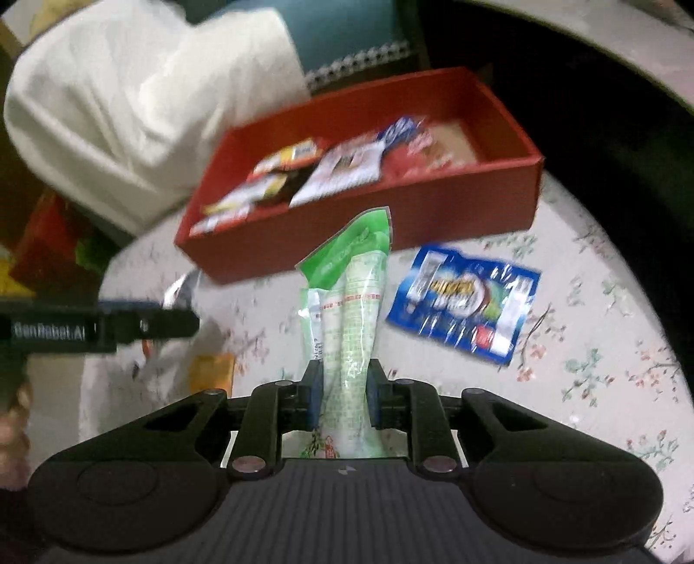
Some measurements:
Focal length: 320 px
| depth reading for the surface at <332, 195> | 205 mm |
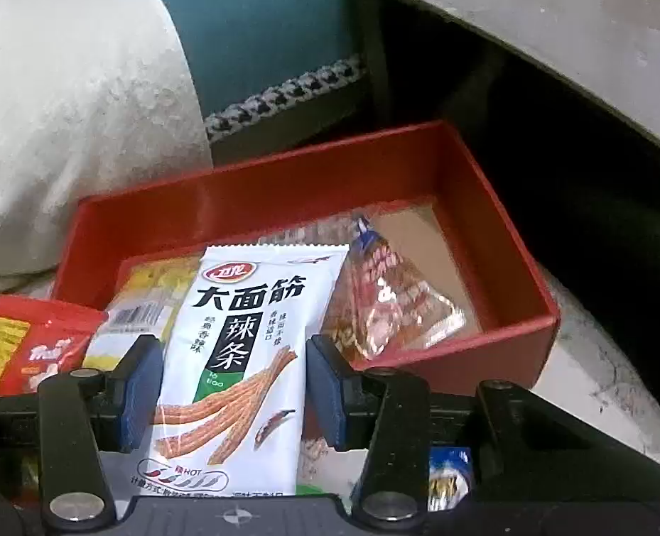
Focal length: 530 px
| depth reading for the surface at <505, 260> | 303 mm |
